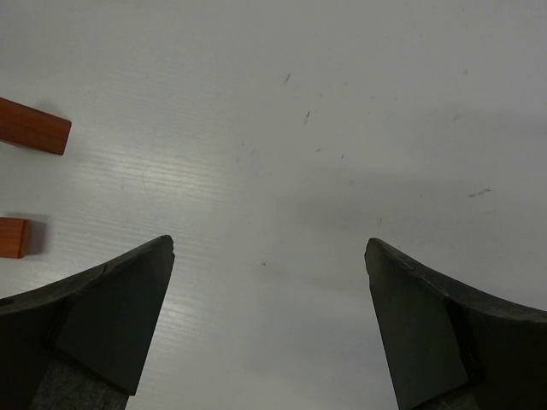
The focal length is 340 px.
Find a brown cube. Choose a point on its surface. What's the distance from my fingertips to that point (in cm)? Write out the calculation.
Where the fingertips would meet: pixel (268, 244), depth ≈ 14.9 cm
Brown cube: pixel (14, 230), depth ≈ 24.7 cm
Forward = object depth − fingertip depth = 24.7 − 14.9 = 9.8 cm
Right of the fingertips ≈ -19.3 cm
Down from the fingertips ≈ 0.2 cm
Distance = √(forward² + right² + down²) = √(9.8² + (-19.3)² + 0.2²) = 21.6 cm
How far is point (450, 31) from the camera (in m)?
0.277
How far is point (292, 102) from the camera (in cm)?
27.2
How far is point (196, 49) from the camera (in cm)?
27.7
